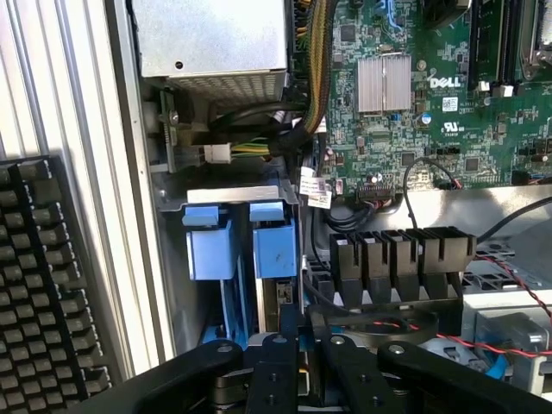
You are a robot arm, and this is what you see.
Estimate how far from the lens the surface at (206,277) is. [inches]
The surface at (206,277) sits about 6.9 inches away.

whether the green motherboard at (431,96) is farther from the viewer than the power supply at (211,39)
Yes

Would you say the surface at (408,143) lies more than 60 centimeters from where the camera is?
No

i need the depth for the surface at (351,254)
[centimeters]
24.2 centimeters, roughly.

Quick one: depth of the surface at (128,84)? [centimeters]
Depth: 14.2 centimeters.

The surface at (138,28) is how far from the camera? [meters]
It's about 0.141 meters away.

